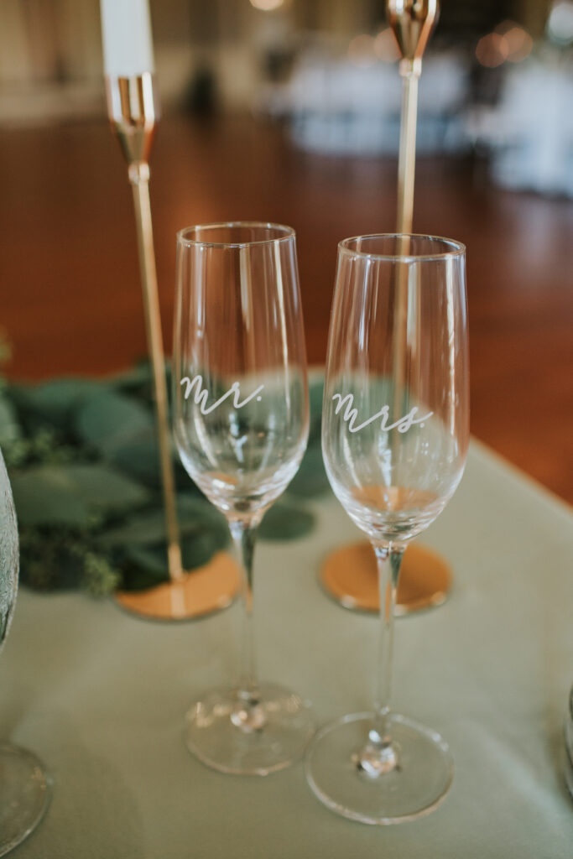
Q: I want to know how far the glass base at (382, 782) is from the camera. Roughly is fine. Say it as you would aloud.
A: Fifty-three centimetres
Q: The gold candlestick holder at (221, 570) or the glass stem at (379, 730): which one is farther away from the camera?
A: The gold candlestick holder
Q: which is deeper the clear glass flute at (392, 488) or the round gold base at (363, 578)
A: The round gold base
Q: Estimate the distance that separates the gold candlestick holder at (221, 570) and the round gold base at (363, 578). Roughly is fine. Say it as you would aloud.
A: Eight centimetres
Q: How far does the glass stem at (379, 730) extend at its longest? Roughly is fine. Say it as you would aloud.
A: Ten centimetres
